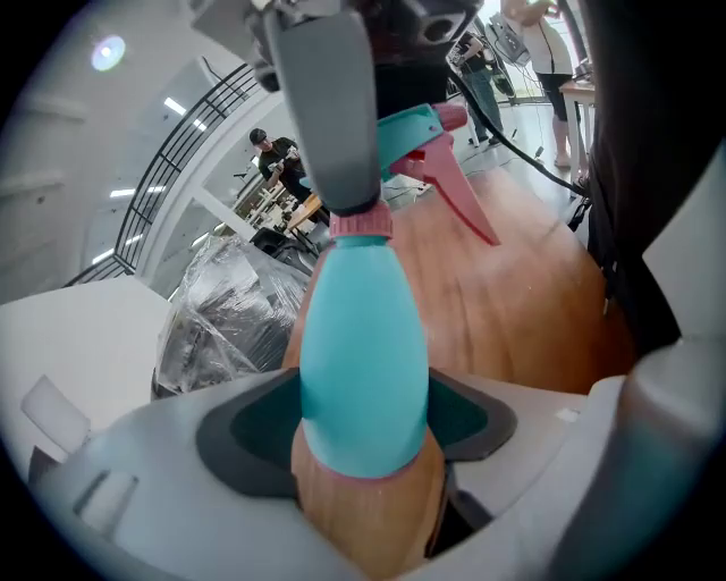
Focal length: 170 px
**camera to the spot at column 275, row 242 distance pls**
approx. 1329 mm

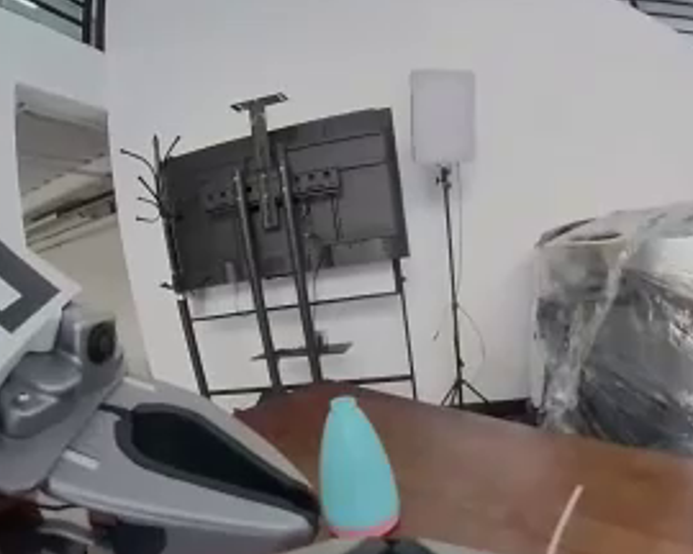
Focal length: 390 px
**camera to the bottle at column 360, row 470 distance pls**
approx. 343 mm

